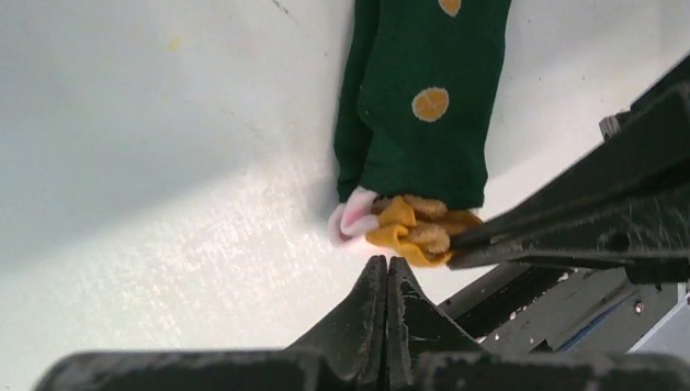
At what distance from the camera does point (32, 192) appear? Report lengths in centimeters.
around 16.2 centimeters

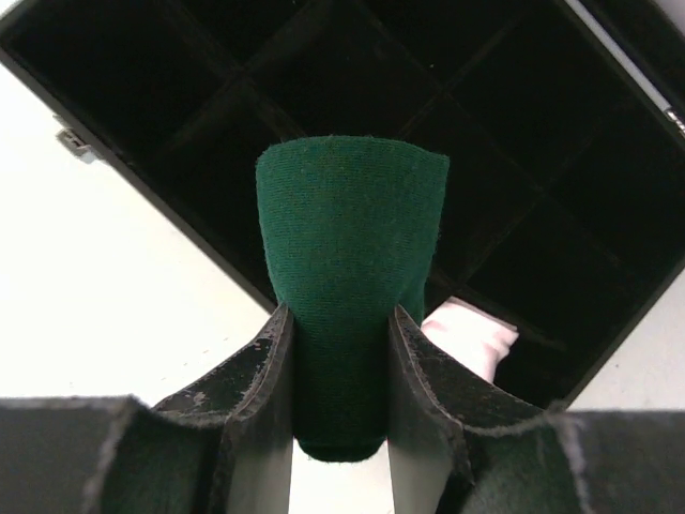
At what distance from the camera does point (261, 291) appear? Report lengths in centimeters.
around 23.8 centimeters

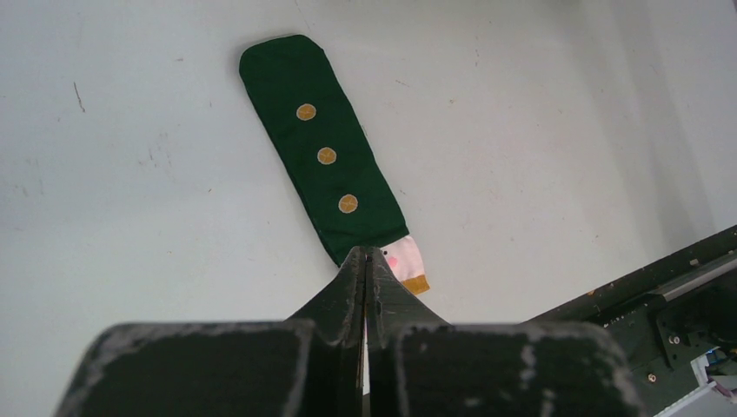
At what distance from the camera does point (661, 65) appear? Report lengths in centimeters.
around 49.8 centimeters

